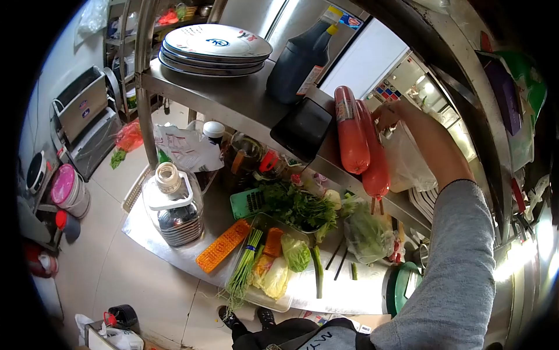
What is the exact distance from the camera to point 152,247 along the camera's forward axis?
0.449 metres

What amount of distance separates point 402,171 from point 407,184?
0.062 meters

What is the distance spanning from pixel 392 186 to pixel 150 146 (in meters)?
0.669

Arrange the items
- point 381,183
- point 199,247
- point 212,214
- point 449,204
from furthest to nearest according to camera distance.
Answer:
point 212,214
point 199,247
point 381,183
point 449,204

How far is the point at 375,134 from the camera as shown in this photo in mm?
370

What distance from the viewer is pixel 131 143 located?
46.06 inches

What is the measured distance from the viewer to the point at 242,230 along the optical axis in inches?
23.58

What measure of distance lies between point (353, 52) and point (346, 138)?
4.508 feet

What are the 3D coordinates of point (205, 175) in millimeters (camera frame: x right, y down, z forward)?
(-315, -34, 608)

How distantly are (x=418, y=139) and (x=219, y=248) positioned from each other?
0.615 m

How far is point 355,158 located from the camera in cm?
29.2

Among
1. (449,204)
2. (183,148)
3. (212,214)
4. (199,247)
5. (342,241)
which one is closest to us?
(449,204)

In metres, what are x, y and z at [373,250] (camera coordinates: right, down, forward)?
(0.398, 0.319, 0.761)

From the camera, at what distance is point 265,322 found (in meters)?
1.072

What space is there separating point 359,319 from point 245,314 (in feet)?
3.988

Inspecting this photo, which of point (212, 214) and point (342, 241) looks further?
point (342, 241)

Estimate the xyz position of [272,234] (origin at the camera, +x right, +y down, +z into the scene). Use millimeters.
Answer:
(-70, 183, 635)

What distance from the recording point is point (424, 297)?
0.118m

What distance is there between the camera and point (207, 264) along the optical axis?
0.487 meters

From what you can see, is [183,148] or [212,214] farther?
[212,214]

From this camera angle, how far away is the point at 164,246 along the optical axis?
1.536 ft

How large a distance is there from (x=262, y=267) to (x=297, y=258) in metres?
0.127

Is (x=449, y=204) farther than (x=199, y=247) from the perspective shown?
No
